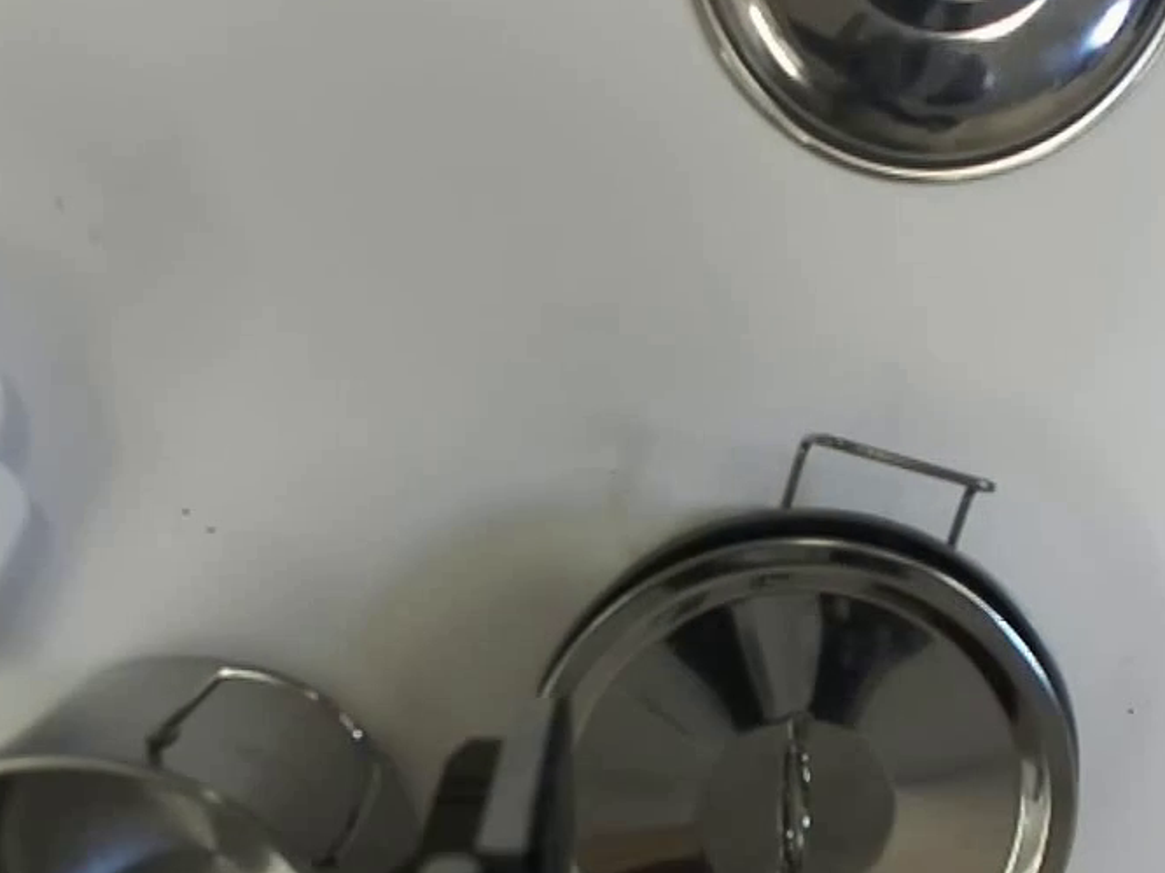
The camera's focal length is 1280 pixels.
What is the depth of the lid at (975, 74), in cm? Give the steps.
Physical size ≈ 7.5 cm
Opposite edges: (732, 74), (1137, 74)
Apparent size = 1137 - 732 = 405 px
Distance from the camera = focal length * physical size / apparent size = 1280 * 7.5 / 405 = 23.7 cm
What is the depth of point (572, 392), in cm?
25.1
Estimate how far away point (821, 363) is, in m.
0.25
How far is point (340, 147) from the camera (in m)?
0.24
